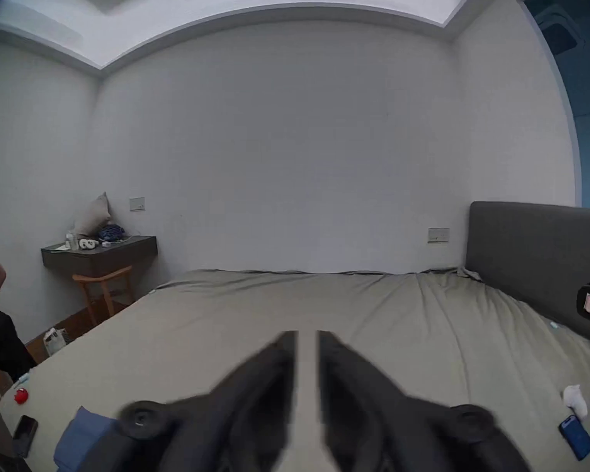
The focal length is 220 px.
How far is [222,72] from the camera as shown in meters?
1.229

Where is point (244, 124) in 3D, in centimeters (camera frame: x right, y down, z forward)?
(-33.3, -71.4, 128.5)

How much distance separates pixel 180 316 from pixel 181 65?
1.763 meters

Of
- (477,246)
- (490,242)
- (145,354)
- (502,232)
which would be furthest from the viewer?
(477,246)

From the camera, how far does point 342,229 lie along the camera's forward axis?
133.6 cm

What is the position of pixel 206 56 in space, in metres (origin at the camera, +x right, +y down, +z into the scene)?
(-0.683, -1.344, 1.211)

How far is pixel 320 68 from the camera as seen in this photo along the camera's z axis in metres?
1.175

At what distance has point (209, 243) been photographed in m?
1.430

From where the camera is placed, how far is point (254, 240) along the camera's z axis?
4.583ft

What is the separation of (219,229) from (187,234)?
25.9 centimetres

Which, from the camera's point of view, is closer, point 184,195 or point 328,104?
point 328,104

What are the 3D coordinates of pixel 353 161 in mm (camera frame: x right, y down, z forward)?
(355, -459, 1264)

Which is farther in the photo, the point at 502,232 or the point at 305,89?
the point at 305,89

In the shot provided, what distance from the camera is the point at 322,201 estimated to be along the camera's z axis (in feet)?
4.333

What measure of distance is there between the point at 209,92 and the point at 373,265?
64.23 inches

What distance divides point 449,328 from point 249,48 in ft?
6.554

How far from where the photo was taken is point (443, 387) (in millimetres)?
384

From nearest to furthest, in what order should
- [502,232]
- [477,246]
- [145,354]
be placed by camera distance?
[145,354] < [502,232] < [477,246]

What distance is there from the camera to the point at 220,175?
1.350m

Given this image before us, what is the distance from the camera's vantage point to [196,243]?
1.439m

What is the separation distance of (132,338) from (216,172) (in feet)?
3.550

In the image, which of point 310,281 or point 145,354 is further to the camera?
point 310,281

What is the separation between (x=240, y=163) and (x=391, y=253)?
3.691ft
